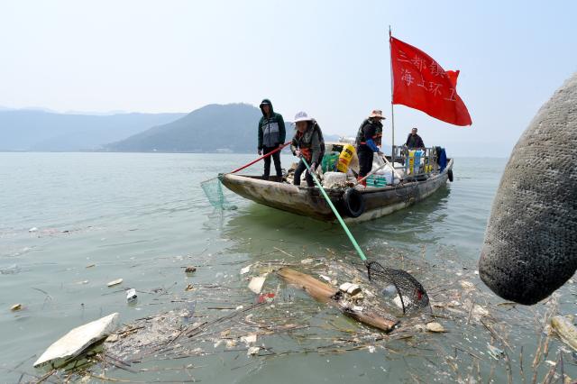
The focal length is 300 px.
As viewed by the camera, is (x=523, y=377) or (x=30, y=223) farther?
(x=30, y=223)

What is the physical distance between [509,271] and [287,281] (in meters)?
3.20

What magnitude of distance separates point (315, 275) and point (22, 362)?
333 centimetres

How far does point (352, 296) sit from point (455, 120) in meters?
6.72

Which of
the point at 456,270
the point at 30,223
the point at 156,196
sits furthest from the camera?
the point at 156,196

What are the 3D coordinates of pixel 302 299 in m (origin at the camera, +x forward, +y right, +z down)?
(3.68, 0.17, 1.34)

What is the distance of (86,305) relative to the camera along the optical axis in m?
3.70

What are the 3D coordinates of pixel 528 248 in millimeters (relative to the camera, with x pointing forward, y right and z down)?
(1166, 946, 222)

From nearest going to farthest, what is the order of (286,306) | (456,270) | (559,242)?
1. (559,242)
2. (286,306)
3. (456,270)

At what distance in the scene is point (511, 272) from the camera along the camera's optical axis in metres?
1.23

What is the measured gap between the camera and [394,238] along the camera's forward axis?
6461 millimetres

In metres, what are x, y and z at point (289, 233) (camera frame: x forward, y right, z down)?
(6.70, 0.03, 0.93)

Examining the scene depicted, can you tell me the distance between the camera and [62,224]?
811 centimetres

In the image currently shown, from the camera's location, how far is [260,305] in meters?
3.57

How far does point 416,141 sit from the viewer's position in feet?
45.8

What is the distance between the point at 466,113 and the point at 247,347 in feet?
27.4

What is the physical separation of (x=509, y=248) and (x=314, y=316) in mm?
2460

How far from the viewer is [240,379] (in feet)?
7.98

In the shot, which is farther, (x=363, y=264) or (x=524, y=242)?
(x=363, y=264)

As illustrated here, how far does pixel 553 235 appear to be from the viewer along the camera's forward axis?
110 centimetres

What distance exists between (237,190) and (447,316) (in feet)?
19.0

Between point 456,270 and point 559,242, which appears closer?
point 559,242

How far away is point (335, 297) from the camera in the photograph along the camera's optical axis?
3.58 meters
